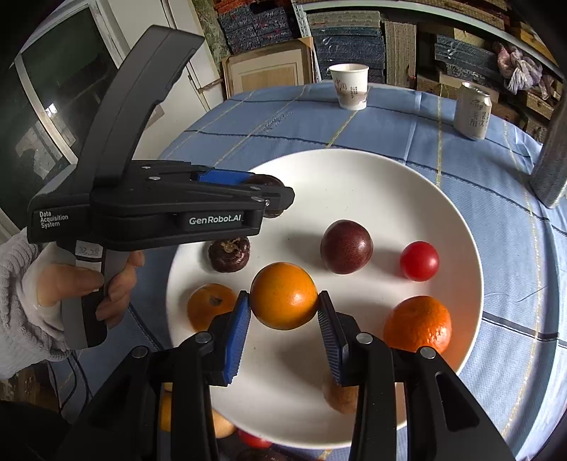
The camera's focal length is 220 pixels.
(1) What depth would a depth sensor at the camera report for the purple plum near (346, 246)? In cm, please.
Solution: 14.3 cm.
(2) How far is the surface at (354, 346) from where the picture was taken? In cm, please.
Solution: 7.2 cm.
(3) Estimate how far from the lens the smooth orange near (284, 295) is. In cm, please.
Solution: 10.4 cm.
(4) What's the camera's distance to the surface at (142, 140)? In cm, please.
Solution: 96.1 cm.
